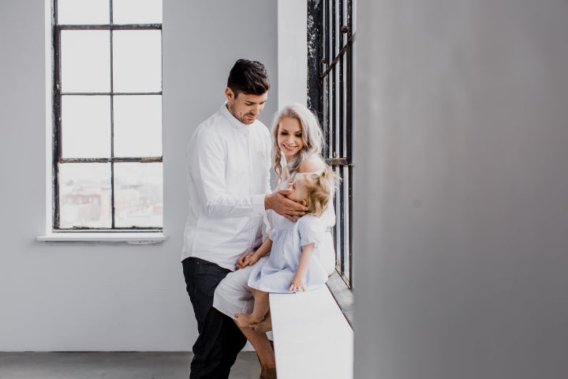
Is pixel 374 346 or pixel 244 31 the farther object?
pixel 244 31

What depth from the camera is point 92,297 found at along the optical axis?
3.51 m

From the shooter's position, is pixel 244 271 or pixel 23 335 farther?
pixel 23 335

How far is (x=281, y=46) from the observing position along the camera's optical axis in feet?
10.1

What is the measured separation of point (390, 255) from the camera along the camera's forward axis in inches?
13.4

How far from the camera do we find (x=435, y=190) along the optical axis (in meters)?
0.26

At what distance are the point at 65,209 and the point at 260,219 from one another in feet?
6.67

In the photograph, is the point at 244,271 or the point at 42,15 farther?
the point at 42,15

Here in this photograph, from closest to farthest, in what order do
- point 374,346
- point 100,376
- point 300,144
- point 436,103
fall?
point 436,103 < point 374,346 < point 300,144 < point 100,376

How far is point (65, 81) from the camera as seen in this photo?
3.66m

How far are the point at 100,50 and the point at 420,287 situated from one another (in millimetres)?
3792

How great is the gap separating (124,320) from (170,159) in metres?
1.13

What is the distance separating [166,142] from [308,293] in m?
1.97

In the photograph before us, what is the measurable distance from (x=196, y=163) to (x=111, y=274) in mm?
1834

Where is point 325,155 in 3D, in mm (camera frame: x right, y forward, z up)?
(213, 2676, 173)

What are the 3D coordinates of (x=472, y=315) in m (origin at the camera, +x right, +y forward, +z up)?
(0.08, 0.22, -0.05)

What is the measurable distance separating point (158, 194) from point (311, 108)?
4.42 feet

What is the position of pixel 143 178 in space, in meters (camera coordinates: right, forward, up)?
(-0.99, 3.65, 0.08)

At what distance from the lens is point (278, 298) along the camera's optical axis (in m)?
1.73

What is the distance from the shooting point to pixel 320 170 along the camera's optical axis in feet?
6.19

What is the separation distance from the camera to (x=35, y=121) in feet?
11.4

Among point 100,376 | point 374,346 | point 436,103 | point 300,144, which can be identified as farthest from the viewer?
point 100,376

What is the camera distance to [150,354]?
3.49 metres
